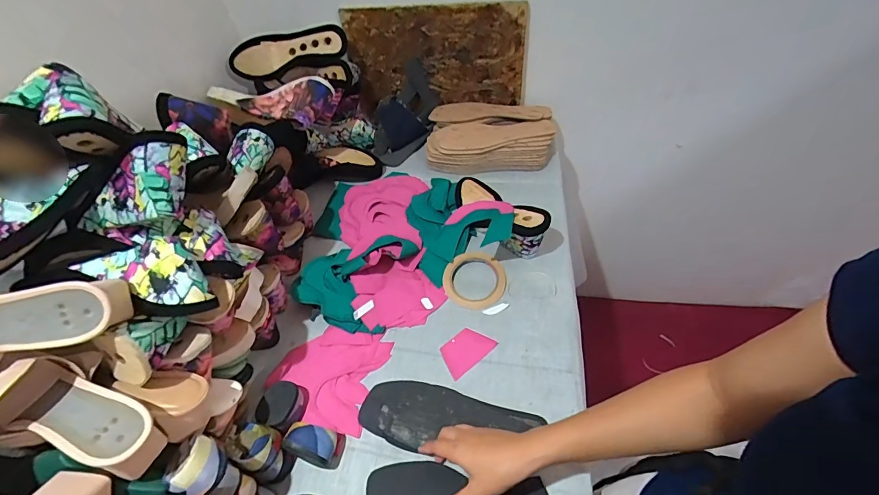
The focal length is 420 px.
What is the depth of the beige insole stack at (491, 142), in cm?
89.0
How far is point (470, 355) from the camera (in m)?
0.61
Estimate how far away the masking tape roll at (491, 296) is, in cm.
68.3
